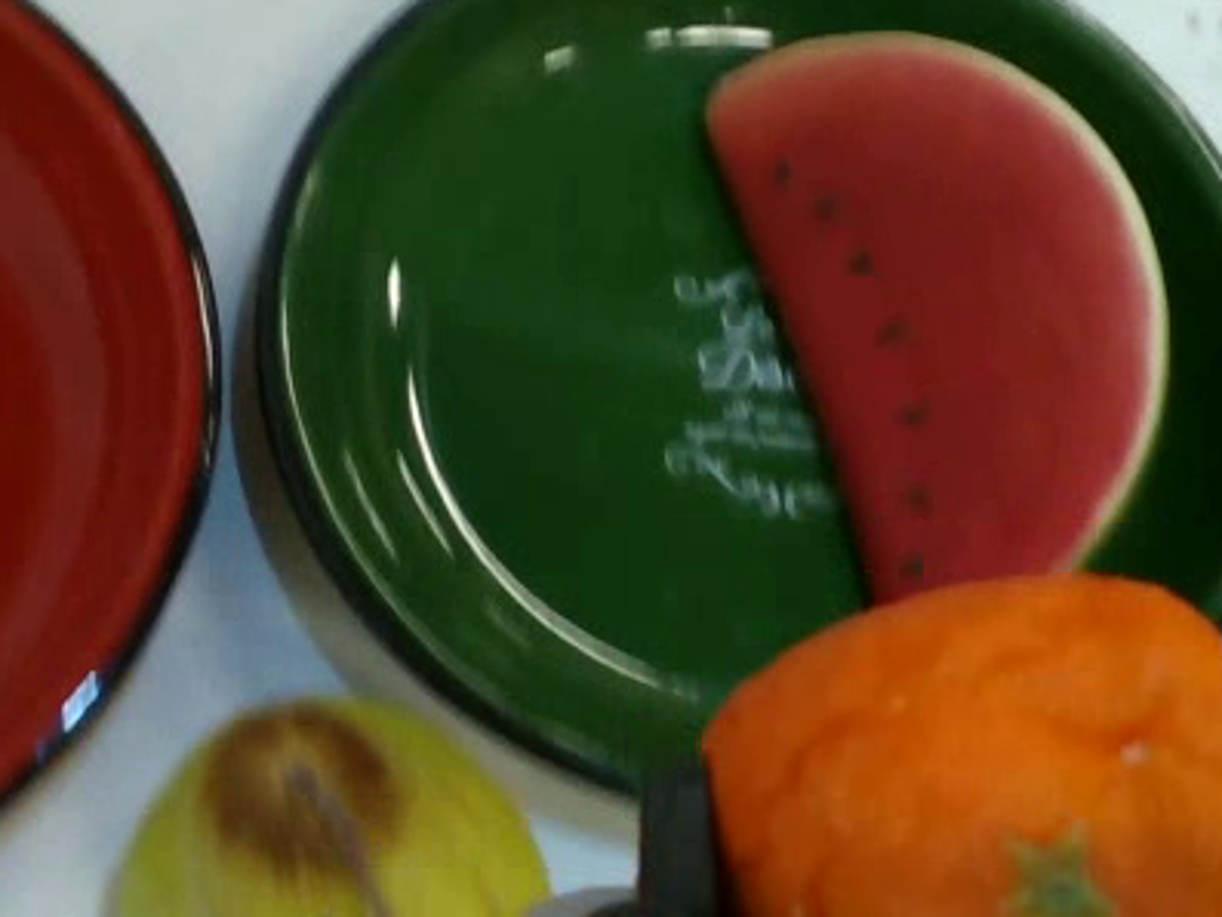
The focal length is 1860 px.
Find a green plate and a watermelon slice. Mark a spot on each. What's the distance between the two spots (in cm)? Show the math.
Green plate: pixel (549, 453), depth ≈ 40.9 cm
Watermelon slice: pixel (946, 232), depth ≈ 40.1 cm
Offset across the image ≈ 9.8 cm
Depth offset = 40.9 - 40.1 = 0.8 cm
Distance = √(offset across the image² + depth offset²) = √(9.8² + 0.8²) = 9.8 cm
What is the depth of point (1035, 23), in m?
0.44
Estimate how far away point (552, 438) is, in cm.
41.0
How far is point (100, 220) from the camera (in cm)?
38.9
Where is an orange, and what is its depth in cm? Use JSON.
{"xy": [1020, 829], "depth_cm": 14.9}
